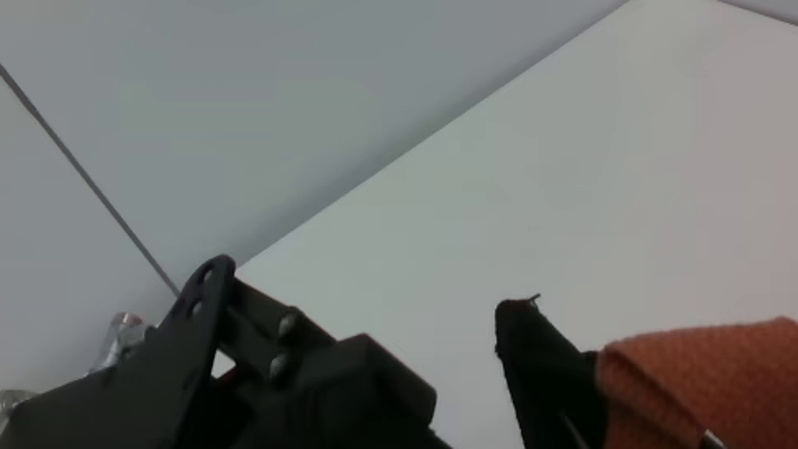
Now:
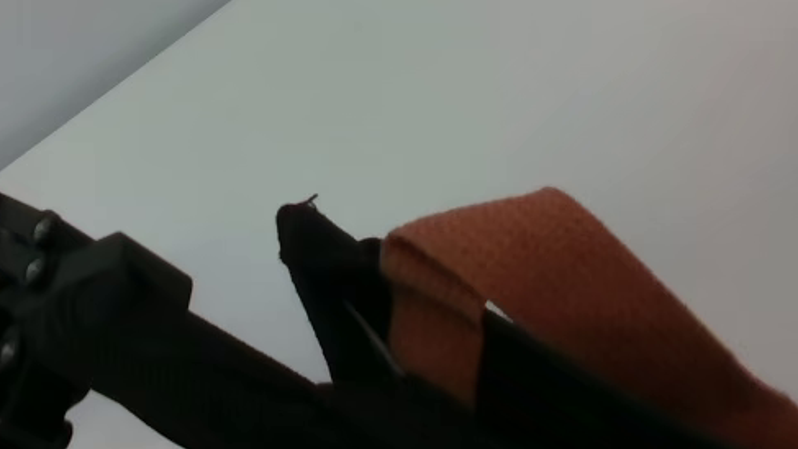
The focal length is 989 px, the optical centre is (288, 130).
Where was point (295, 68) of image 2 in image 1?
[509, 192]
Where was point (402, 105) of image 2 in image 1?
[622, 235]
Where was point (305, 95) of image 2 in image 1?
[519, 221]
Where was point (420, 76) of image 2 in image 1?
[642, 206]
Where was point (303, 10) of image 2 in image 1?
[519, 136]
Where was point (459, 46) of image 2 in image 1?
[686, 177]
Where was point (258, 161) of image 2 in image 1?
[468, 284]
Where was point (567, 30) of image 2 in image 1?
out of view
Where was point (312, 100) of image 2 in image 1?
[526, 226]
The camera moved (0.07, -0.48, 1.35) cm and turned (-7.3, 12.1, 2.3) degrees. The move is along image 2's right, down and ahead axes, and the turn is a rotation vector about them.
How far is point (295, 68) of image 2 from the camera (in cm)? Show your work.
In image 1: (509, 192)
Lens distortion: small
With the camera's turn undone = (509, 192) rotated by (7.3, -12.1, -2.3) degrees = (296, 61)
Disparity in y = 61 - 68 = -7 px, too small to triangulate
Depth by eye ≈ 61.7 cm
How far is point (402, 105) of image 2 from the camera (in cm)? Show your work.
In image 1: (622, 235)
Lens distortion: small
With the camera's turn undone = (622, 235) rotated by (7.3, -12.1, -2.3) degrees = (402, 98)
Disparity in y = 98 - 105 = -7 px, too small to triangulate
Depth by eye ≈ 55.2 cm
